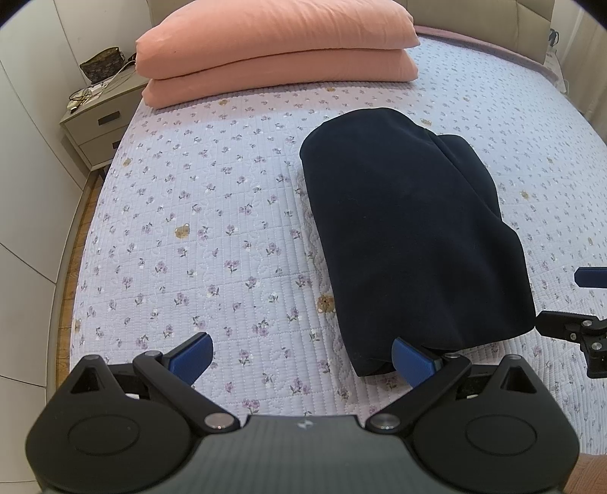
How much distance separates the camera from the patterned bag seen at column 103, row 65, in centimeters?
82.2 centimeters
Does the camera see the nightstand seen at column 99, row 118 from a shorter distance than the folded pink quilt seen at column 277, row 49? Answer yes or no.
No
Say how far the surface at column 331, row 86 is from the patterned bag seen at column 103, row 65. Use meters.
1.166 meters
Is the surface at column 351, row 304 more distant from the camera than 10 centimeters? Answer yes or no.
Yes
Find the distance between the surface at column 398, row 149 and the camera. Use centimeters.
31.9 centimeters
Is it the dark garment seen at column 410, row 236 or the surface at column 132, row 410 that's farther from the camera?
The dark garment seen at column 410, row 236
